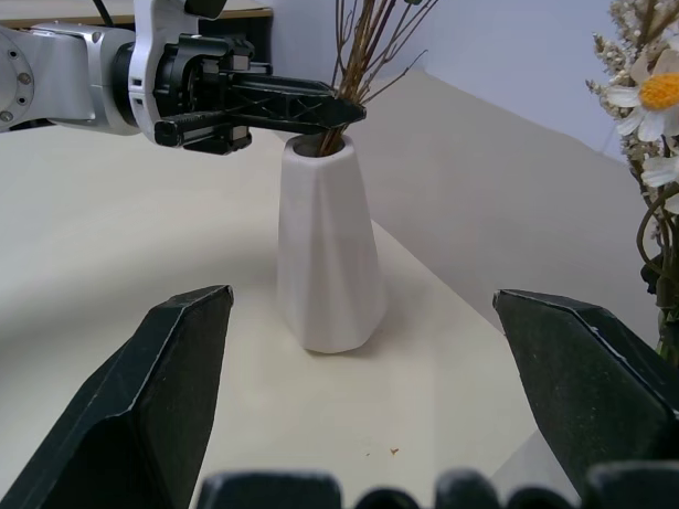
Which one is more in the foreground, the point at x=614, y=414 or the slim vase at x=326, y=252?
the point at x=614, y=414
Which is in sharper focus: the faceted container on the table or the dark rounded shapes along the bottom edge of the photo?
The faceted container is sharper, while the dark shapes along the bottom edge are blurry.
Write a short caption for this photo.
Robot gripper reaching toward stems in a vase
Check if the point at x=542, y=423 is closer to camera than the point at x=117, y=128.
yes
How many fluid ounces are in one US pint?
16 fluid ounces
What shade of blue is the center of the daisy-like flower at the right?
It isn't blue; it's yellow-orange.
